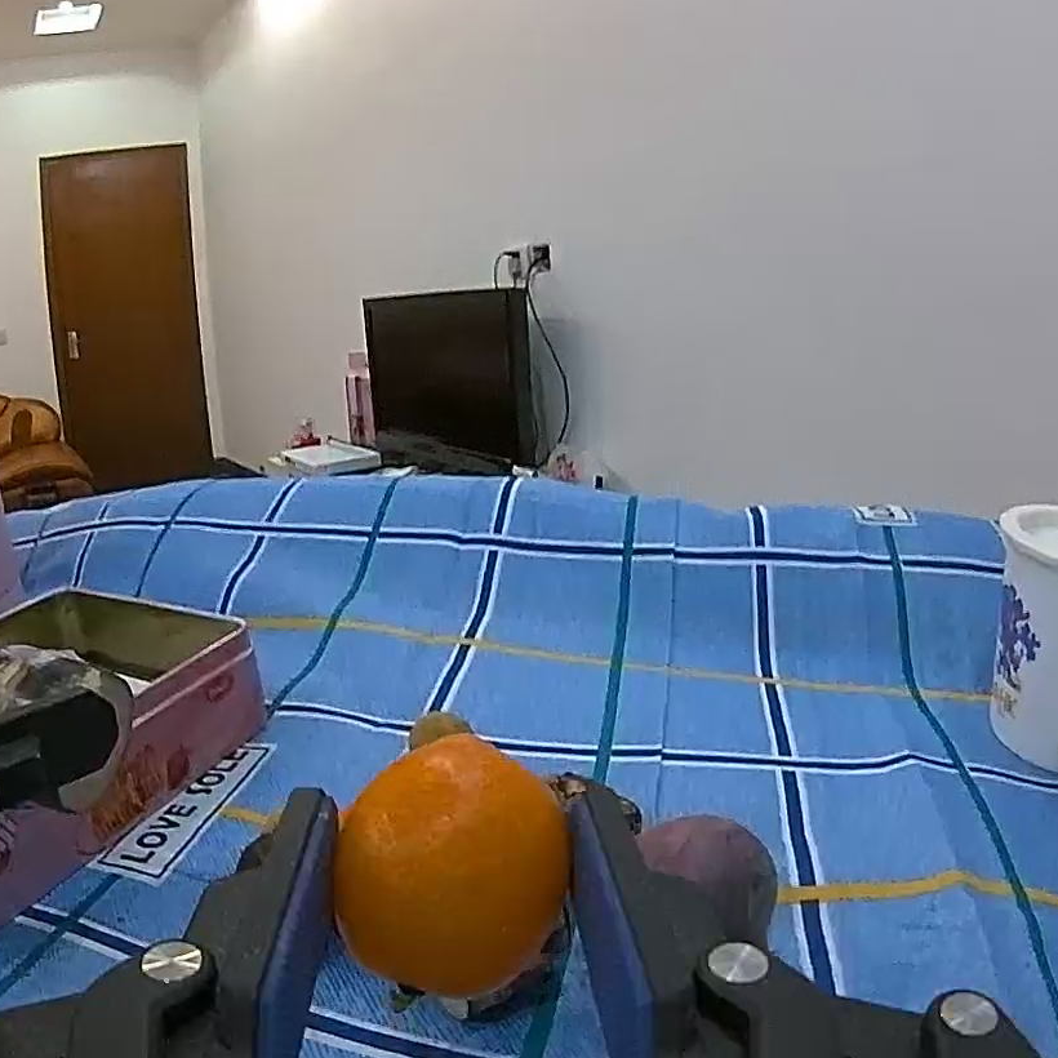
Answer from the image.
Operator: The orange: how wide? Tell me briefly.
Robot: The estimated width of the orange is 3.5 cm.
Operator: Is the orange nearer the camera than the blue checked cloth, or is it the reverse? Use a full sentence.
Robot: The orange and the blue checked cloth differ in depth, and the closer of them is the orange.
